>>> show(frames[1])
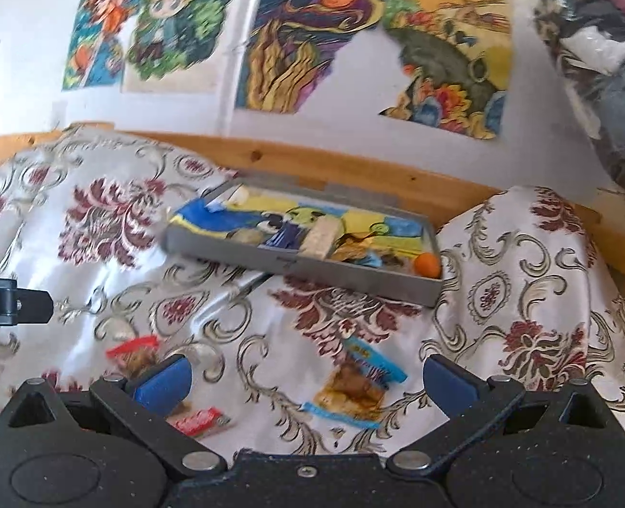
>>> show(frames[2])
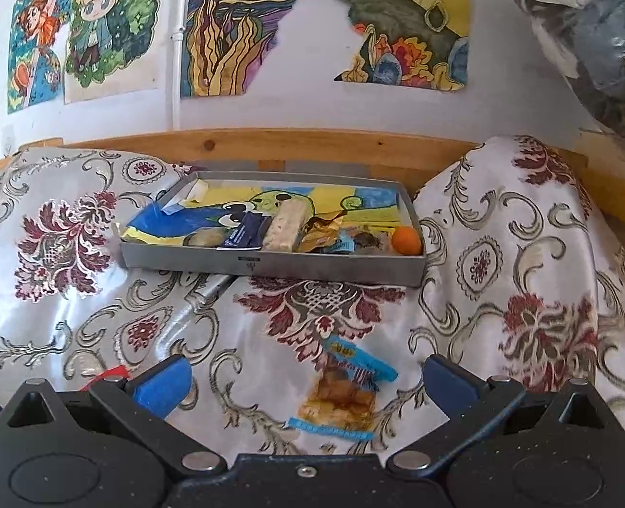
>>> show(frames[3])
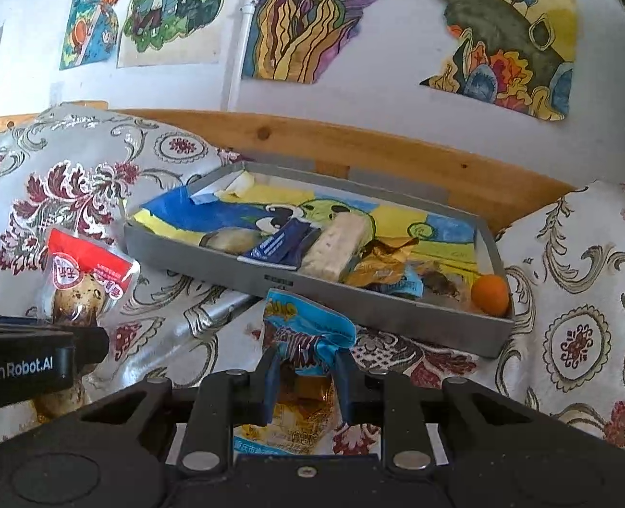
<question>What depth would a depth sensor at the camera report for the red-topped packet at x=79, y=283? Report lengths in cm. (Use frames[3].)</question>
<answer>16.3 centimetres</answer>
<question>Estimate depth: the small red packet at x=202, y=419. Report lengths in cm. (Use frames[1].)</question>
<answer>27.6 centimetres</answer>
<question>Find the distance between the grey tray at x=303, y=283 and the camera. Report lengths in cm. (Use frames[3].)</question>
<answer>26.8 centimetres</answer>
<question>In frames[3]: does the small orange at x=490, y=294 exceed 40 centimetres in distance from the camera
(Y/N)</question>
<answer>N</answer>
